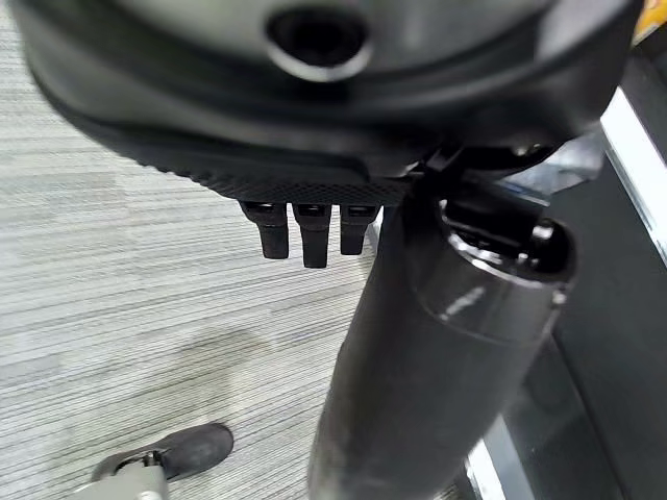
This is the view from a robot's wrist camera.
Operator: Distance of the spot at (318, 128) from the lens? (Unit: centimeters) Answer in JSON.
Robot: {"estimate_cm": 5.8}
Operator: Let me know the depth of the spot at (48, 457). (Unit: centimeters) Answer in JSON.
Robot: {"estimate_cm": 46.0}
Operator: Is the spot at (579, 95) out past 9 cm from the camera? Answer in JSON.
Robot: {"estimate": false}
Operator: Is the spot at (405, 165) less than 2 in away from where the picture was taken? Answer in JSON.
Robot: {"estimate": false}
